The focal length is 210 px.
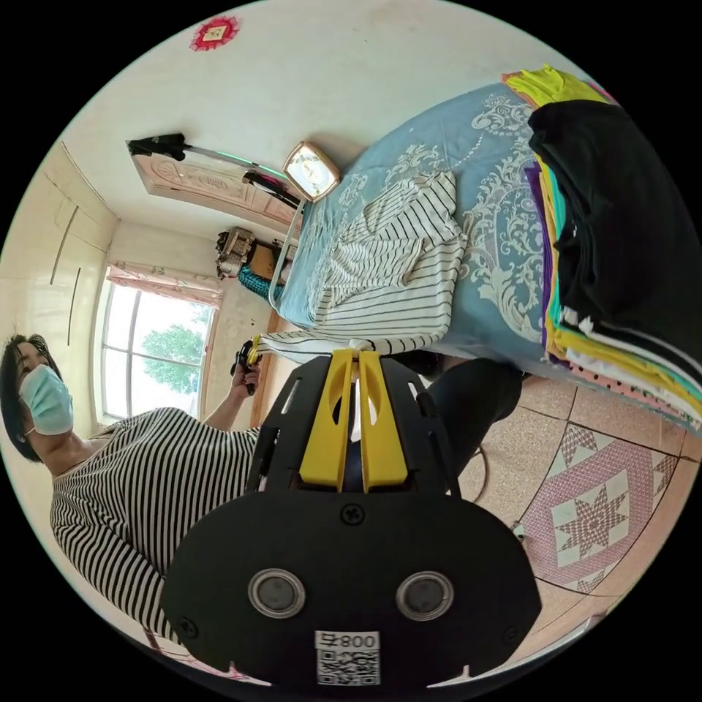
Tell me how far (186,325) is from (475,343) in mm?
3852

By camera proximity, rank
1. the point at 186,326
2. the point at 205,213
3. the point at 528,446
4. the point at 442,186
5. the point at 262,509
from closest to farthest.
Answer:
the point at 262,509 → the point at 442,186 → the point at 528,446 → the point at 205,213 → the point at 186,326

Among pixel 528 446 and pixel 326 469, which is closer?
pixel 326 469

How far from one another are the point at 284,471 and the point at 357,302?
1.898 feet

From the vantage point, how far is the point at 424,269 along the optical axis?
0.42 metres

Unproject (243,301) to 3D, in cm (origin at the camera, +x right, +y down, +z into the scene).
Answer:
(-181.0, -95.6, 307.5)

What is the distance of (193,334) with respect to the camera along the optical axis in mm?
2833

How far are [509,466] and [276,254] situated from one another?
10.445 feet

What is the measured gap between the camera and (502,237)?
27.7 centimetres

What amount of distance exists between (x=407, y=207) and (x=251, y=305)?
3.30 meters

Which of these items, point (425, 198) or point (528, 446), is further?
point (528, 446)

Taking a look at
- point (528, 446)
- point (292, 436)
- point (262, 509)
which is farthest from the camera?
point (528, 446)

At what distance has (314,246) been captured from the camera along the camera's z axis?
104.8 cm

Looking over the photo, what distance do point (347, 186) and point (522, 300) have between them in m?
1.09

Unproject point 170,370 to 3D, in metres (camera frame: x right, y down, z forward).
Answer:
(-3.130, 0.192, 2.715)

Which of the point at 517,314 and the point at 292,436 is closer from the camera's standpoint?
the point at 292,436

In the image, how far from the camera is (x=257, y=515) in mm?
43

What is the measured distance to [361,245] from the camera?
2.066 ft

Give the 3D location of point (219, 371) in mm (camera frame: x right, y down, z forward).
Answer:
(-2294, 217, 3121)

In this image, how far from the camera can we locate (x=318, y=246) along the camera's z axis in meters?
1.01

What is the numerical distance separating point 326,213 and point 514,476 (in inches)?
62.57

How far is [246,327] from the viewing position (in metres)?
3.22

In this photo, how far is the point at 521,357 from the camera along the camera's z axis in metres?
0.30
